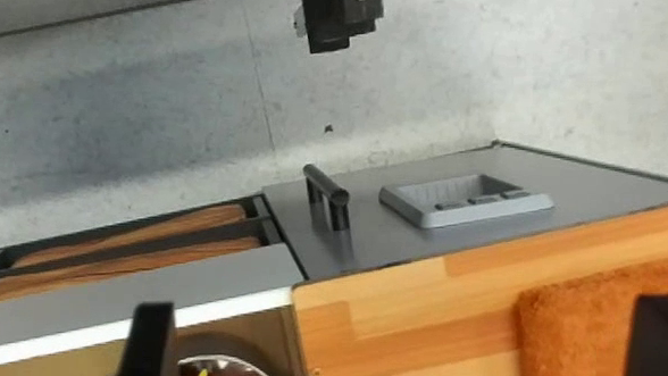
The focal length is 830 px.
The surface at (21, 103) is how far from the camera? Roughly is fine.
about 42 inches

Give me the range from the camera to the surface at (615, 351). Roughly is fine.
about 23 inches

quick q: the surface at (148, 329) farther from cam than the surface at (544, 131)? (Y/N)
N

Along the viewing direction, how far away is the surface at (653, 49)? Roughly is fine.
about 46 inches

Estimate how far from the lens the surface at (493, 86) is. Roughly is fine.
about 45 inches

